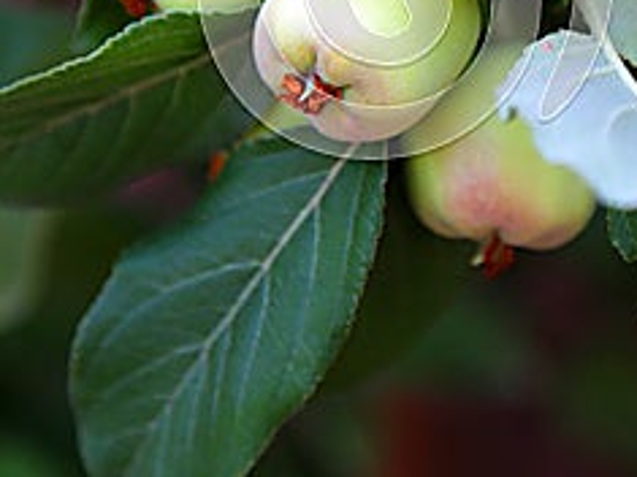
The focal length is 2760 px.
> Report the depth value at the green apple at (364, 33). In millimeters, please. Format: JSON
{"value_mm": 440}
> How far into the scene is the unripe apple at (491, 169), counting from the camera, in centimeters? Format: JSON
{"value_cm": 47.0}
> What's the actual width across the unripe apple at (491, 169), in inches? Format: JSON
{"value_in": 1.2}
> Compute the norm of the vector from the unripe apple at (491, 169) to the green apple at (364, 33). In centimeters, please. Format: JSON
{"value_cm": 4.4}
